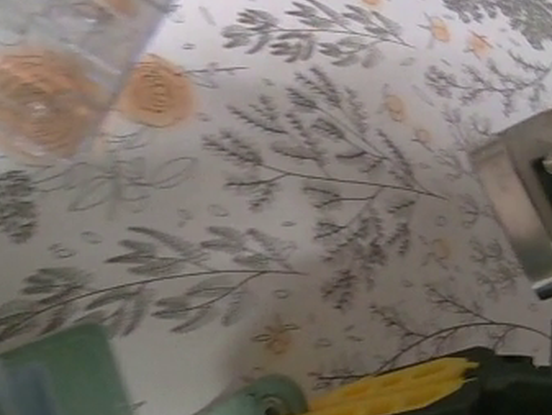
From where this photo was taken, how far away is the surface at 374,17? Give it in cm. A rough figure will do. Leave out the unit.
31

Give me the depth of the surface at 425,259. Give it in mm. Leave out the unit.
273

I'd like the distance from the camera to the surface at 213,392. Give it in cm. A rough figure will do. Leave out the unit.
20

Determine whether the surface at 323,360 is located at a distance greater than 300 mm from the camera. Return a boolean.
False

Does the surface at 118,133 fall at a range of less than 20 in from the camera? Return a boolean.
True

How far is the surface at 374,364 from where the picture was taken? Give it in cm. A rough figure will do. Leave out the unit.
24

